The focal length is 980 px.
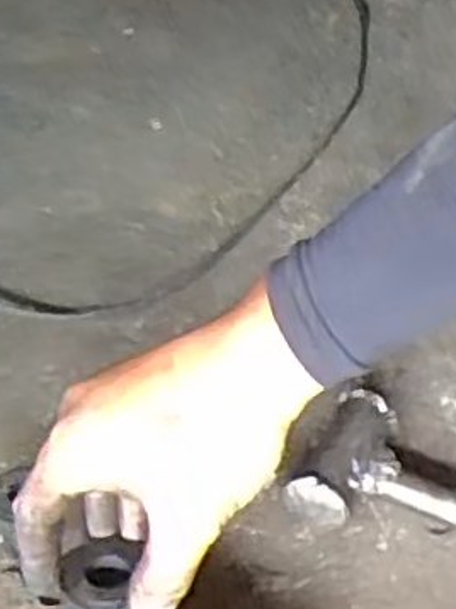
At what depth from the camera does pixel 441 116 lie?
1.106m

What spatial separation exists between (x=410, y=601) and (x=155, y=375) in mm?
256

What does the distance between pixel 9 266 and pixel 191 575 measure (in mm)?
482

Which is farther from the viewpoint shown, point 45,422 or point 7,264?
point 7,264

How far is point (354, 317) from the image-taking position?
394 millimetres

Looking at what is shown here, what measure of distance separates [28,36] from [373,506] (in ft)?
2.764

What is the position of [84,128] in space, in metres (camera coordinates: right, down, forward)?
(-0.153, -0.188, 1.042)

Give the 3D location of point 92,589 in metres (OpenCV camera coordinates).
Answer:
(-0.062, 0.132, 0.459)

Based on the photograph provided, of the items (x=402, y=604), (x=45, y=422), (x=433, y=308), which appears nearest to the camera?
(x=433, y=308)

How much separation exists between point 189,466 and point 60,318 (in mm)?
382

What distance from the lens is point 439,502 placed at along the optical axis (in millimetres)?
612

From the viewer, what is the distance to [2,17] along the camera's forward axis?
4.116 ft

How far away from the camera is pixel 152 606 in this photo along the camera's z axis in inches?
17.37

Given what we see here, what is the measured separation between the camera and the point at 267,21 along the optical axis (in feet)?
4.246

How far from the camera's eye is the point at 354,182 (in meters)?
0.980

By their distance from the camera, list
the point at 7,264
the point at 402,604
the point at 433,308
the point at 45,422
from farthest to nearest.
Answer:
the point at 7,264, the point at 45,422, the point at 402,604, the point at 433,308

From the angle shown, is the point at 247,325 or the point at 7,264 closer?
the point at 247,325

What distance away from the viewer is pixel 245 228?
0.896 metres

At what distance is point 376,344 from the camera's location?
402 millimetres

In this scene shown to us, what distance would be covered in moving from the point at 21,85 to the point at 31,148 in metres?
0.156

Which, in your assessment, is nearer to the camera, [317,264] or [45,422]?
[317,264]

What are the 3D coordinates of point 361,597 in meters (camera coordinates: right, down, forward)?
(0.080, 0.175, 0.585)

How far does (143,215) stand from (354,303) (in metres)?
0.555
